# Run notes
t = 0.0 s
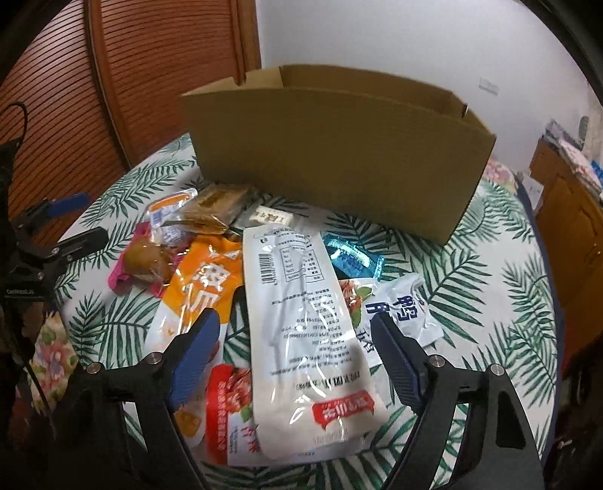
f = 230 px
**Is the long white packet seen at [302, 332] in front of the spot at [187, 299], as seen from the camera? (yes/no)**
Yes

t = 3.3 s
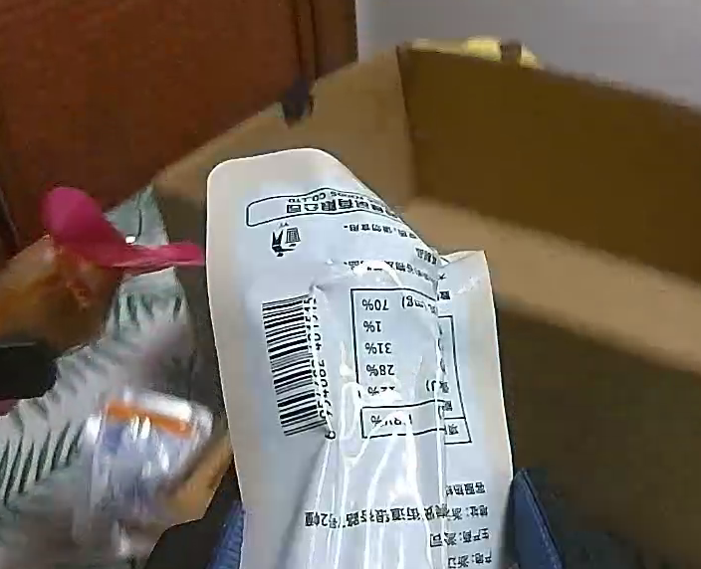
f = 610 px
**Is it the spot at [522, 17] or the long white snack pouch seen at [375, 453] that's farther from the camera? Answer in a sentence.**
Of the spot at [522, 17] and the long white snack pouch seen at [375, 453], the more remote from the camera is the spot at [522, 17].

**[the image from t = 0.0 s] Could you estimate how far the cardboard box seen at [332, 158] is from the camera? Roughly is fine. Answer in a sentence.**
The camera depth at the cardboard box seen at [332, 158] is 189 mm.

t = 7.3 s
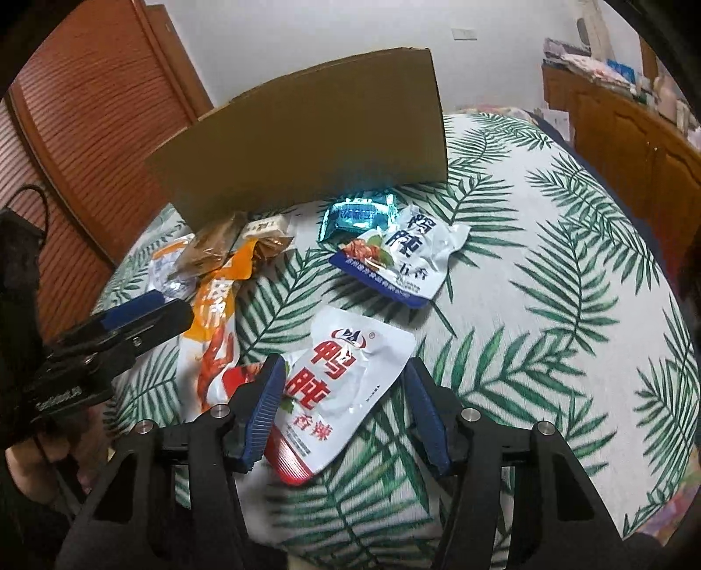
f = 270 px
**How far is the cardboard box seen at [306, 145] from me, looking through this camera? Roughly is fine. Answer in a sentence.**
The estimated depth of the cardboard box seen at [306, 145] from the camera is 208 mm.

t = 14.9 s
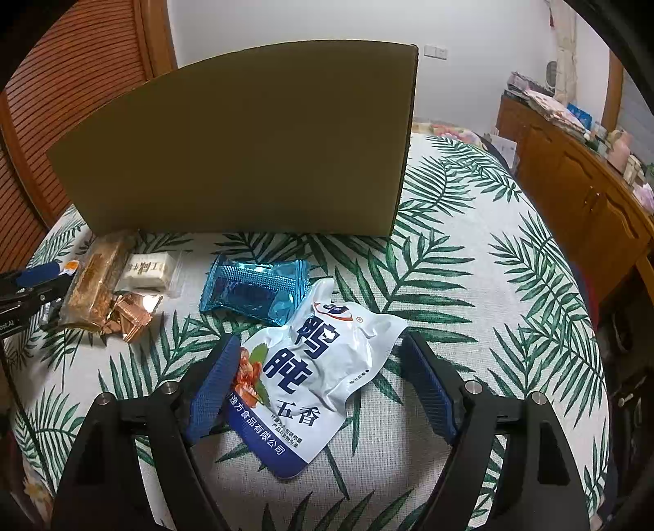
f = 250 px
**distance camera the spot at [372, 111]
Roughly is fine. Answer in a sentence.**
The camera sees the spot at [372, 111] at a depth of 100 mm.

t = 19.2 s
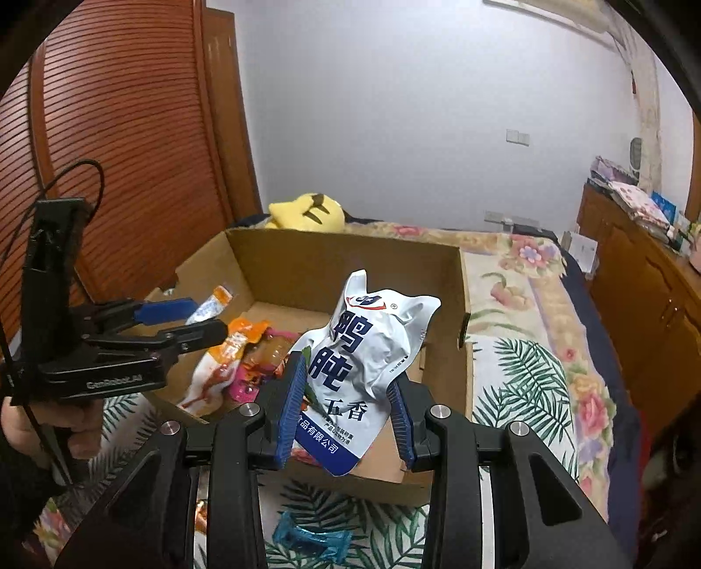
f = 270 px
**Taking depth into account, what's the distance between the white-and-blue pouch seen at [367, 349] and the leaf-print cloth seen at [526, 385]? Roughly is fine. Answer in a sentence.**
The real-world distance between the white-and-blue pouch seen at [367, 349] and the leaf-print cloth seen at [526, 385] is approximately 267 mm.

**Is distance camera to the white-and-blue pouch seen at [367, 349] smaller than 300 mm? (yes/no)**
Yes

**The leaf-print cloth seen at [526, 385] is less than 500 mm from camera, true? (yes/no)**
Yes

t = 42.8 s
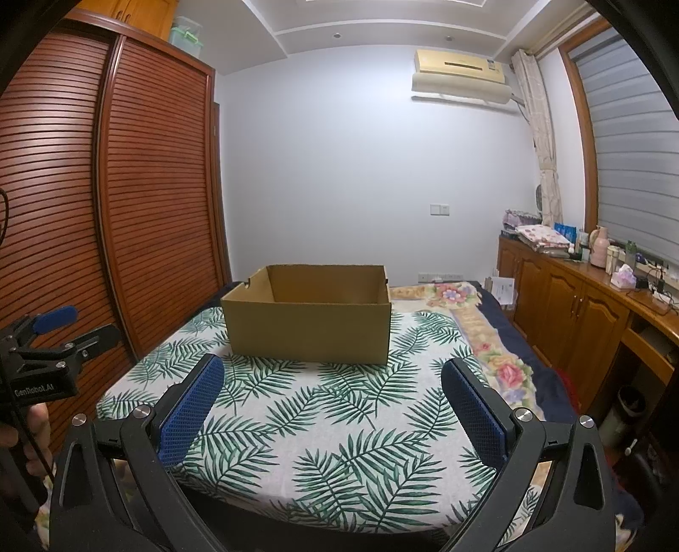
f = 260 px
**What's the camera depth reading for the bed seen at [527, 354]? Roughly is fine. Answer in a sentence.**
The bed seen at [527, 354] lies at roughly 784 mm from the camera.

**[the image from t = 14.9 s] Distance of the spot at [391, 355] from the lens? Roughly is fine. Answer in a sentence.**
The spot at [391, 355] appears at a camera distance of 118 mm.

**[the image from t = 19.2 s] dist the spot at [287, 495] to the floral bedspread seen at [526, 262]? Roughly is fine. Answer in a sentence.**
Between the spot at [287, 495] and the floral bedspread seen at [526, 262], the distance is 1110 mm.

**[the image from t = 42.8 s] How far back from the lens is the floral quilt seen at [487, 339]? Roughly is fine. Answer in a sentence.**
The floral quilt seen at [487, 339] has a depth from the camera of 936 mm.

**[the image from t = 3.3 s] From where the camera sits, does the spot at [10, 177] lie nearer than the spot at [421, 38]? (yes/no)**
Yes

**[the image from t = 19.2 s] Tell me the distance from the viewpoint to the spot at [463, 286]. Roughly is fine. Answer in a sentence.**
From where the picture was taken, the spot at [463, 286] is about 212 mm away.

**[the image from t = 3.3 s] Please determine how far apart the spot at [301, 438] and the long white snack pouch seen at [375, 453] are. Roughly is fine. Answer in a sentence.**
The Euclidean distance from the spot at [301, 438] to the long white snack pouch seen at [375, 453] measures 12 mm.

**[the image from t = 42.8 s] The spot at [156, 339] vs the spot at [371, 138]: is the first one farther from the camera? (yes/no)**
No

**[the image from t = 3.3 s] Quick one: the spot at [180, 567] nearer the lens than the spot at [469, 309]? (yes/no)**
Yes

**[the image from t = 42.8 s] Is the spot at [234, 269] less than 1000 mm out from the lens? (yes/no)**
No

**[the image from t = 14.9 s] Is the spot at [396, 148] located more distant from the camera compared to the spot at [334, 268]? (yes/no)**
No

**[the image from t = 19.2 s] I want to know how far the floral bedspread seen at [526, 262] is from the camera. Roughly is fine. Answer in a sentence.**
The camera depth at the floral bedspread seen at [526, 262] is 909 mm.

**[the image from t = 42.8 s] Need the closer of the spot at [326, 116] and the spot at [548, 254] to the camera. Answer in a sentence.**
Of the spot at [548, 254] and the spot at [326, 116], the one nearer the lens is the spot at [548, 254].

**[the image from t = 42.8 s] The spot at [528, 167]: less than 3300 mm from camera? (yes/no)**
Yes

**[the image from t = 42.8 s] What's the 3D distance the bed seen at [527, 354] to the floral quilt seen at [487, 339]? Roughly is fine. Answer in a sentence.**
Going straight from the bed seen at [527, 354] to the floral quilt seen at [487, 339] covers 193 mm.

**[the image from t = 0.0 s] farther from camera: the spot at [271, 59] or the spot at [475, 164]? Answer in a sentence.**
Between the spot at [271, 59] and the spot at [475, 164], the one lying at greater depth is the spot at [271, 59].

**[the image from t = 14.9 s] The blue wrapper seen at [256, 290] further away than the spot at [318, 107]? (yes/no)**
Yes

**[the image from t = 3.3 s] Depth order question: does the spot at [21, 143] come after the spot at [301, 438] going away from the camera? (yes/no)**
Yes

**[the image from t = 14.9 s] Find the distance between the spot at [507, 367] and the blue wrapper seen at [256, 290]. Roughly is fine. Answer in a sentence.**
Between the spot at [507, 367] and the blue wrapper seen at [256, 290], the distance is 148 mm.

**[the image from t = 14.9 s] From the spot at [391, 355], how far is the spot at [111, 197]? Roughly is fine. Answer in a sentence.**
The segment joining the spot at [391, 355] and the spot at [111, 197] has a length of 239 mm.

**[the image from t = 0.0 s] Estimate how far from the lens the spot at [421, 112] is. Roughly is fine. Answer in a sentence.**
The spot at [421, 112] has a depth from the camera of 123 mm.

